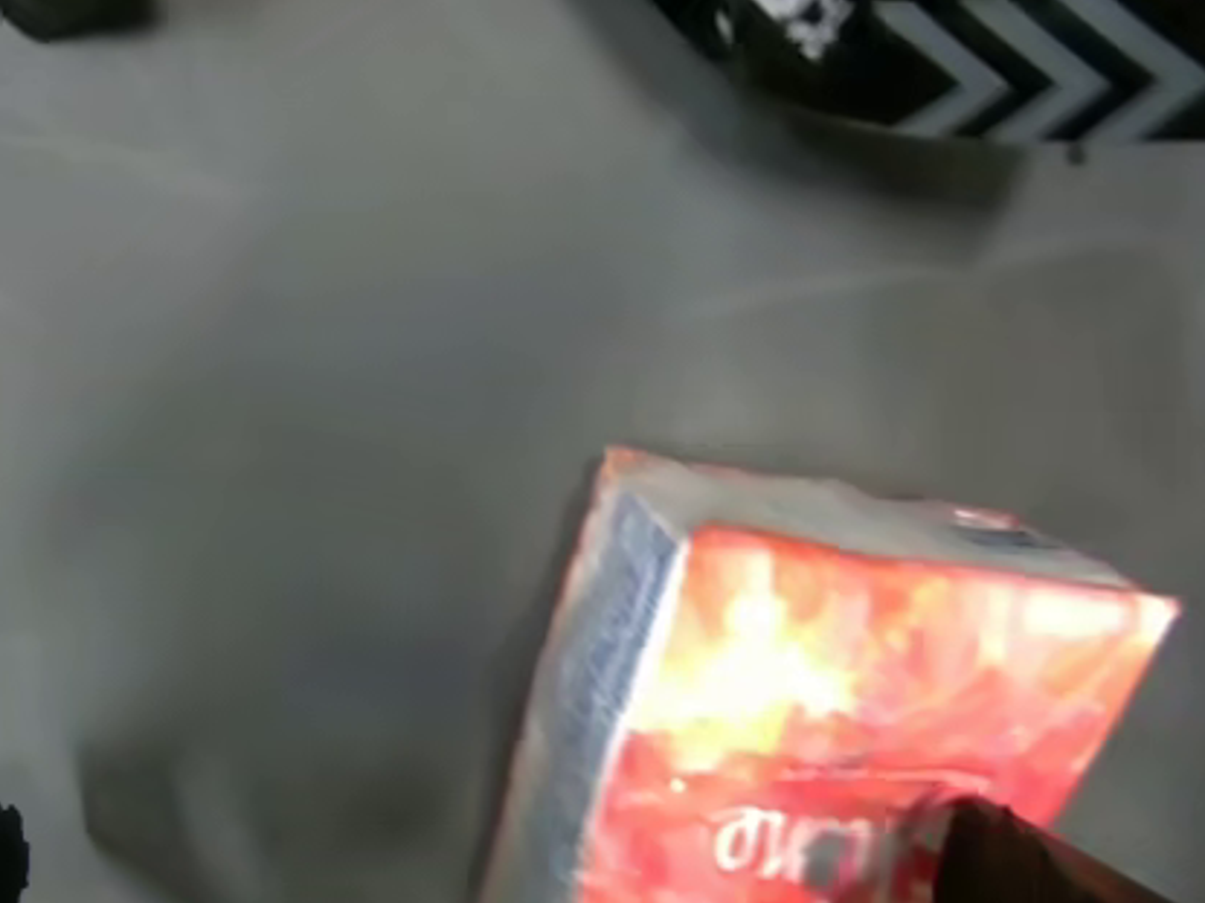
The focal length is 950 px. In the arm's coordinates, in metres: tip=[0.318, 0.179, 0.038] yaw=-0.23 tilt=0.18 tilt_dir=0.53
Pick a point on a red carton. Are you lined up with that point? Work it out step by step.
Red carton: at (849, 721)
Going straight down, the gripper lands at: (438, 737)
Offset right in the image: about 0.035 m
Offset up in the image: about 0.017 m
Image right, in the arm's axes = (cos(yaw), sin(yaw)) = (cos(-0.23), sin(-0.23)) = (0.974, -0.228)
Image up, in the arm's axes = (-sin(yaw), cos(yaw)) = (0.228, 0.974)
Move = offset right * image right + offset up * image up = 0.035 * (0.974, -0.228) + 0.017 * (0.228, 0.974) = (0.038, 0.009) m
Target = tip + move = (0.318, 0.179) + (0.038, 0.009) = (0.356, 0.188) m
Length of the move = sqrt(0.038^2 + 0.009^2) = 0.039 m
Lined up (within 0.02 m)? 0.039 >= 0.02, so no
